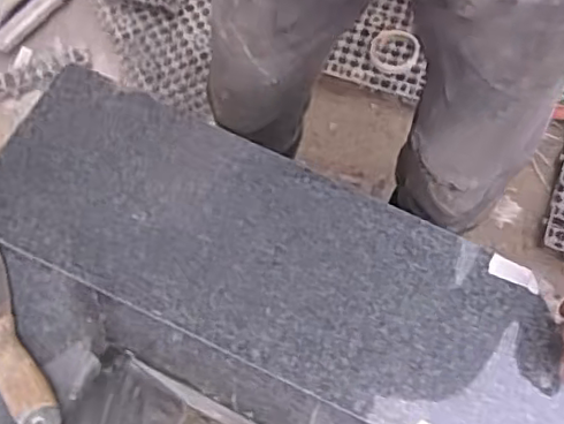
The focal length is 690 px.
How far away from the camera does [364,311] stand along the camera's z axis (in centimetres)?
56.0

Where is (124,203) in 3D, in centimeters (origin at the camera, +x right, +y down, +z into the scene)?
(-13.4, -0.6, 61.0)

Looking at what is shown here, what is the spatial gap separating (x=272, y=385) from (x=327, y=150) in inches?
33.17

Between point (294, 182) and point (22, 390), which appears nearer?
point (22, 390)

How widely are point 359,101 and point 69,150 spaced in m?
0.819

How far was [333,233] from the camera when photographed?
0.590 meters

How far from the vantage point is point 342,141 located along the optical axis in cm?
135.1

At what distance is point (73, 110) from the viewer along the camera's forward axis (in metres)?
0.651

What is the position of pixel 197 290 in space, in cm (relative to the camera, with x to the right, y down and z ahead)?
(-6.8, 6.6, 57.2)

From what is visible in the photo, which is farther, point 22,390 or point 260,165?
point 260,165

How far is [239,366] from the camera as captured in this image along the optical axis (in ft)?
1.852

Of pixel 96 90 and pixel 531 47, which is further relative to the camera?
pixel 96 90

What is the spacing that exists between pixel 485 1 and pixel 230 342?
33.2 centimetres

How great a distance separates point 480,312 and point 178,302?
0.250m

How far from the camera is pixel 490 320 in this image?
1.810 feet

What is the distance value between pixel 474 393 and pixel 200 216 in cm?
27.2

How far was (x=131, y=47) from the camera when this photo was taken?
56.84 inches

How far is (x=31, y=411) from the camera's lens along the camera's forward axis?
0.533m

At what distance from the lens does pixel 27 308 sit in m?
0.593

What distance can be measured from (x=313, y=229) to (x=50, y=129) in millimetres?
253

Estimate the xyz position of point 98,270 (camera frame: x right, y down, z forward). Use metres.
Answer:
(-0.150, 0.050, 0.583)
